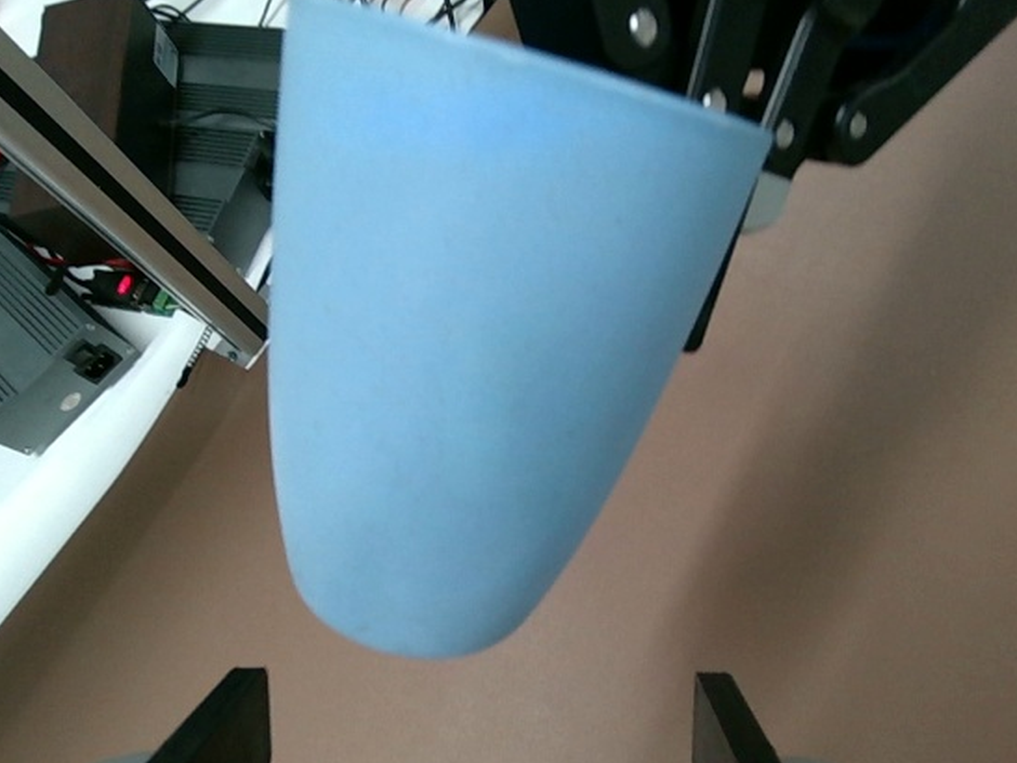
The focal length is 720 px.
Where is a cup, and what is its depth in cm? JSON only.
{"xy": [469, 332], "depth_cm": 11.9}
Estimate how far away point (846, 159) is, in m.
0.17
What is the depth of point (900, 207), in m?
0.55
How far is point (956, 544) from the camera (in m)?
0.45
